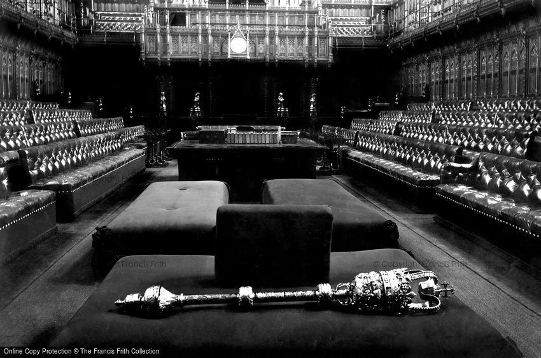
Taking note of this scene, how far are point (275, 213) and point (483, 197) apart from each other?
11.7ft

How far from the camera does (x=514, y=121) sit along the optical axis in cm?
743

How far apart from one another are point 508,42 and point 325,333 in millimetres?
10878

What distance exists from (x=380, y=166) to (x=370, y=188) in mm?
516

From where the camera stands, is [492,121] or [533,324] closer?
[533,324]

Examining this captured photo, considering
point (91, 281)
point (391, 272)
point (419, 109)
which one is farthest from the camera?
point (419, 109)

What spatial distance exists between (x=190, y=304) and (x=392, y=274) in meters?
0.79

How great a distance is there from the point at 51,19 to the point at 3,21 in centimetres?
409

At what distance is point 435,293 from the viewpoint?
1.95 meters

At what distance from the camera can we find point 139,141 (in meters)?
12.3

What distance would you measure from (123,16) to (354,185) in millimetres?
12458

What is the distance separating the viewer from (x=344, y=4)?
59.5 ft

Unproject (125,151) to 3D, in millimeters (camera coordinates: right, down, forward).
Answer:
(-2921, -559, 10008)

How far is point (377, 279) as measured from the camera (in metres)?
1.91

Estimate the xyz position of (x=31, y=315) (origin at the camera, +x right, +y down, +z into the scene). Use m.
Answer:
(-1.52, 0.87, 3.16)

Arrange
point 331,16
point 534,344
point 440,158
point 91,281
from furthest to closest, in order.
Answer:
1. point 331,16
2. point 440,158
3. point 91,281
4. point 534,344

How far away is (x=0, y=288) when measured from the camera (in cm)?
366

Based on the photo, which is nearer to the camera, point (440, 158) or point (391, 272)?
point (391, 272)

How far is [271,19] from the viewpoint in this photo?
54.4ft

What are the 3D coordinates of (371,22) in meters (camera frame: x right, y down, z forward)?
(3.68, -5.69, 18.08)

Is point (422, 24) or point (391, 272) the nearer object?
point (391, 272)

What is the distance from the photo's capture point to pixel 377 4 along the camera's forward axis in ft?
59.1

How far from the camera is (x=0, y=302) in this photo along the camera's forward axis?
3389 mm
